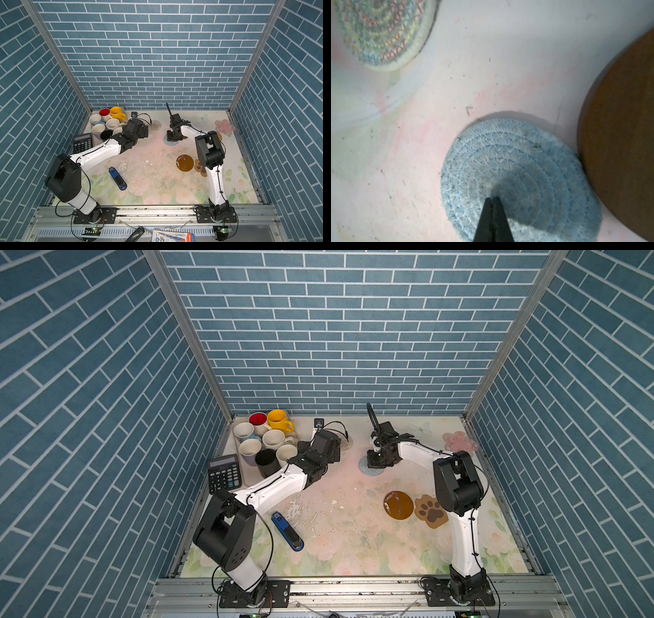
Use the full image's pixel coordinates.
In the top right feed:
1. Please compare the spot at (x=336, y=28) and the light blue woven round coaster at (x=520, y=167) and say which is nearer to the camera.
The light blue woven round coaster at (x=520, y=167).
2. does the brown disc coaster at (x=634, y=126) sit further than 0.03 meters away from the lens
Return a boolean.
True
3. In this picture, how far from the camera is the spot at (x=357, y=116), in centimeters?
13.6 centimeters.
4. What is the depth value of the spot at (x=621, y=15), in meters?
0.072 meters.
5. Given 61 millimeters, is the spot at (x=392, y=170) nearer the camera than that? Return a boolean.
False
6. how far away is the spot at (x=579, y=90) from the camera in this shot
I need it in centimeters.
8.1 centimeters.
